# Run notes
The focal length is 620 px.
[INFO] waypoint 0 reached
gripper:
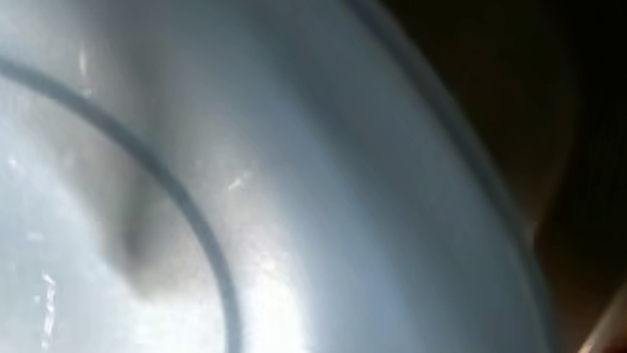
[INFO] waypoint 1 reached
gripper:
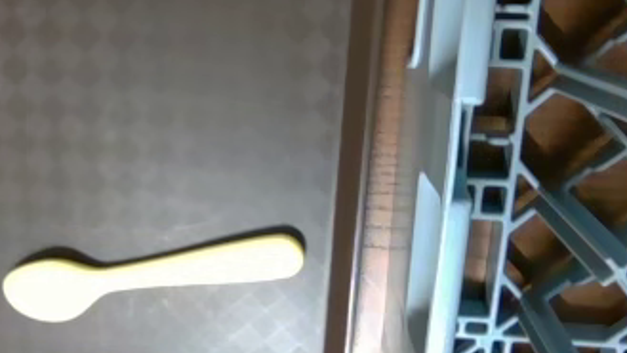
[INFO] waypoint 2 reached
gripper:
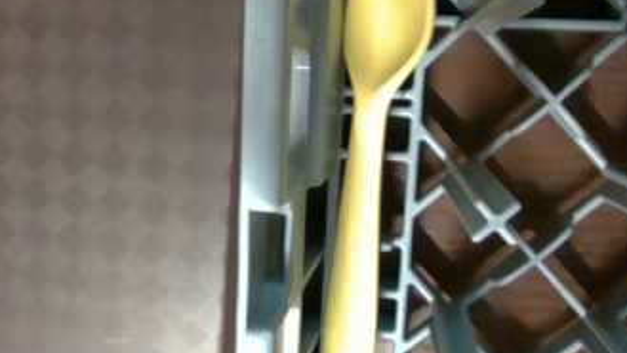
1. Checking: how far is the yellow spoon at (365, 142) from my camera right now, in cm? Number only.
20.9
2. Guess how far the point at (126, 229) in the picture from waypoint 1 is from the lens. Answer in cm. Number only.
30.6
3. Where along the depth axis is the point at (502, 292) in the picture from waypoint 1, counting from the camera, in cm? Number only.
29.8
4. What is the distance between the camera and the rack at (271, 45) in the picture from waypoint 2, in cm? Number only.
13.6
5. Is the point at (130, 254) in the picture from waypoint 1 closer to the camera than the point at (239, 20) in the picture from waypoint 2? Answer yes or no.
no
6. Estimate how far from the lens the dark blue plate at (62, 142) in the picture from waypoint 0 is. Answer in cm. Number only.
9.6
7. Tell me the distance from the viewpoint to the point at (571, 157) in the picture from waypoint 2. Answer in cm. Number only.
22.7
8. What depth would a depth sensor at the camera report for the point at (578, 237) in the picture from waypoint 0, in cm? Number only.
11.7
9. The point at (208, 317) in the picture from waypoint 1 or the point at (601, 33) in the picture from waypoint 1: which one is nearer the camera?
point at (601, 33) in the picture from waypoint 1
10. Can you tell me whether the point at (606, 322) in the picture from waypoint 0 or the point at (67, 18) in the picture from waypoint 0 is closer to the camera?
point at (67, 18) in the picture from waypoint 0
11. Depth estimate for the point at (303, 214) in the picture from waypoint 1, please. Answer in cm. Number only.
29.9
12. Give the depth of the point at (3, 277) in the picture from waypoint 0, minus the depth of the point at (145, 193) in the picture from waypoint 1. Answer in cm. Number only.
-19.5
